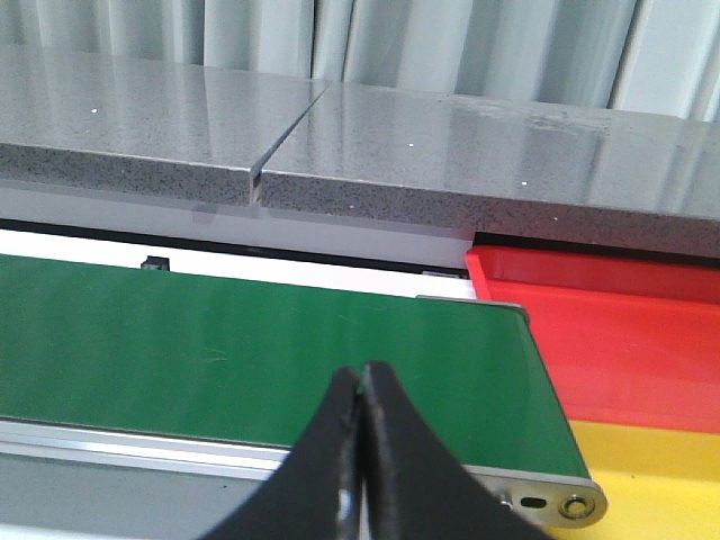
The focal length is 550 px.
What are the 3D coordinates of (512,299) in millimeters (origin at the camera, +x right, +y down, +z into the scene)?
(142, 40, 526)

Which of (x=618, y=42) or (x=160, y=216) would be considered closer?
(x=160, y=216)

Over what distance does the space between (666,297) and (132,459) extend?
1.666 feet

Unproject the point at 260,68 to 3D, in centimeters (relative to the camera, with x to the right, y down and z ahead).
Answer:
(-20.5, -37.9, 110.1)

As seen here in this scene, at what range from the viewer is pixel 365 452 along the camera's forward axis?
3.61 inches

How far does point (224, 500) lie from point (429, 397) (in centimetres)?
11.2

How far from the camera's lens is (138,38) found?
111.6 centimetres

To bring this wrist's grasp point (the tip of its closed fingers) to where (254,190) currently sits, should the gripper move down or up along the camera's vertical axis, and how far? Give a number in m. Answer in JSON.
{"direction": "up", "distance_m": 0.098}

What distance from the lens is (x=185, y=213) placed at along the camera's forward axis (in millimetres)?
564

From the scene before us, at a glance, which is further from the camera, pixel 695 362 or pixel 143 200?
pixel 143 200

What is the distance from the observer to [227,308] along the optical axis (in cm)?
35.0

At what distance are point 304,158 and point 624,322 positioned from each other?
0.349 m

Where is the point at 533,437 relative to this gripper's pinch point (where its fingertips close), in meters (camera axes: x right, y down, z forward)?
(0.082, 0.055, 0.154)

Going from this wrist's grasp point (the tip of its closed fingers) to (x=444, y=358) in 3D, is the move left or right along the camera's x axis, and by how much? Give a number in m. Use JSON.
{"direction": "right", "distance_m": 0.047}

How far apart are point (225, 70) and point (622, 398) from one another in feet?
3.137

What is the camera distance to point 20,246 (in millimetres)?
547

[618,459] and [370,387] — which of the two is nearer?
[370,387]

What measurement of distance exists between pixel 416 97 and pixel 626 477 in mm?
791

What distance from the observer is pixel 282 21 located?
105.6cm

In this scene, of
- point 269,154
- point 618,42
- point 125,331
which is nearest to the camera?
point 125,331

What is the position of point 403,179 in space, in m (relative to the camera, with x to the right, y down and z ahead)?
(0.039, -0.078, 0.541)

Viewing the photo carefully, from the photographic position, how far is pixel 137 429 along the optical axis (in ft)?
0.837

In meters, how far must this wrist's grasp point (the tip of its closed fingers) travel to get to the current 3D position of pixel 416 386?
0.186

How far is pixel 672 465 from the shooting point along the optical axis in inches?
13.36

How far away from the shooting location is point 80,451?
0.256 meters

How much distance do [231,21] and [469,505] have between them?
1156mm

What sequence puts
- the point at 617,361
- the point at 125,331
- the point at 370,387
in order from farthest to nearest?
the point at 617,361, the point at 125,331, the point at 370,387
